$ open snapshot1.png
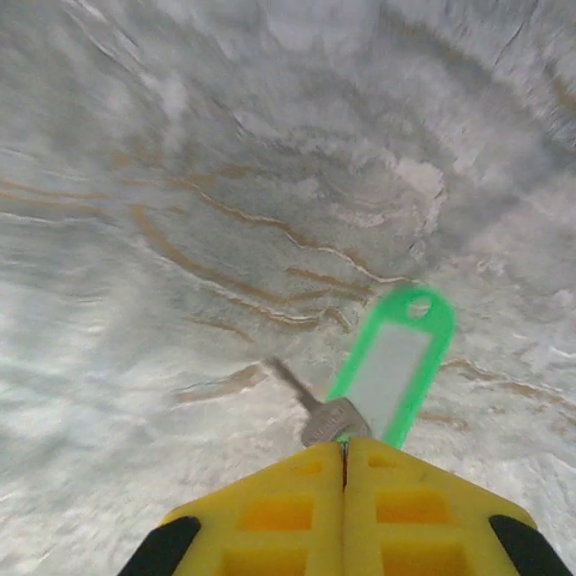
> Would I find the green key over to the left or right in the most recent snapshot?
Right
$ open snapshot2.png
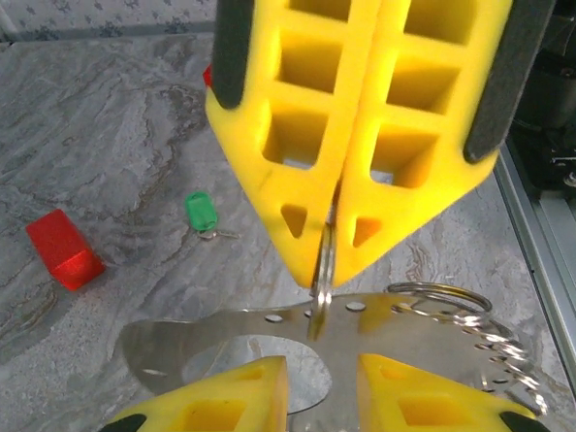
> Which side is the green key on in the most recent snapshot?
Left
